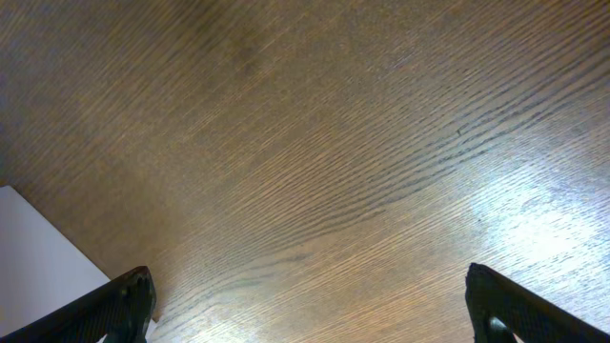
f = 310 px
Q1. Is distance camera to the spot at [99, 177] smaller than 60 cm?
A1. yes

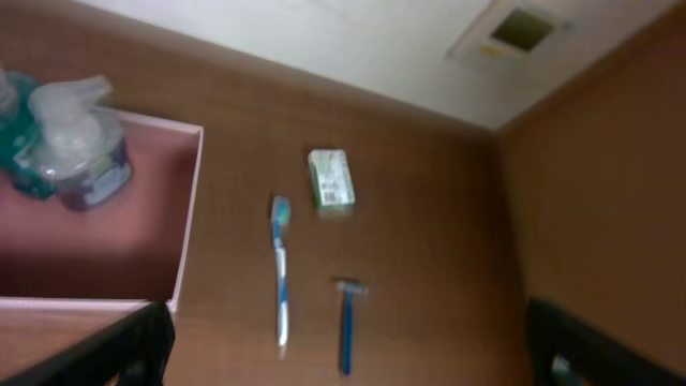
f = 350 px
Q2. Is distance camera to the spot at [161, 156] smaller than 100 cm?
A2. yes

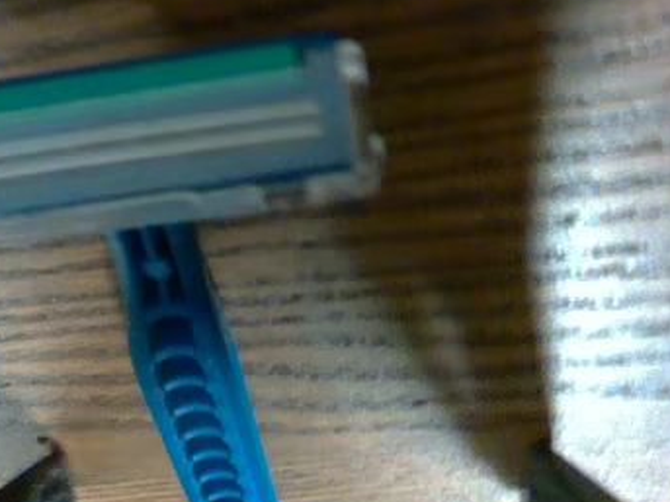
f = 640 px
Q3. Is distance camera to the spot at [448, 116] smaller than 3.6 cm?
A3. no

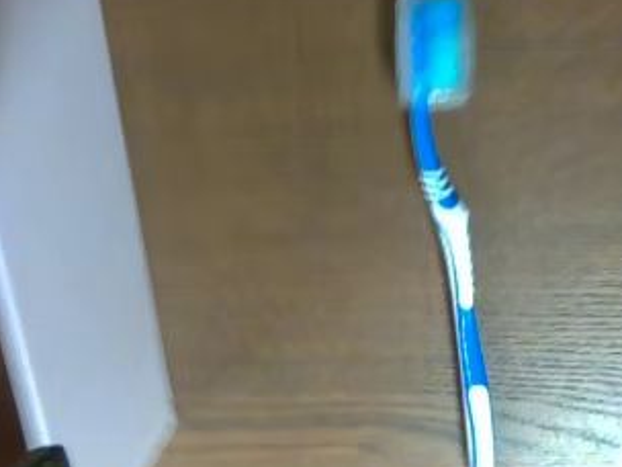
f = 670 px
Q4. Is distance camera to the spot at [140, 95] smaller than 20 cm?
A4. no

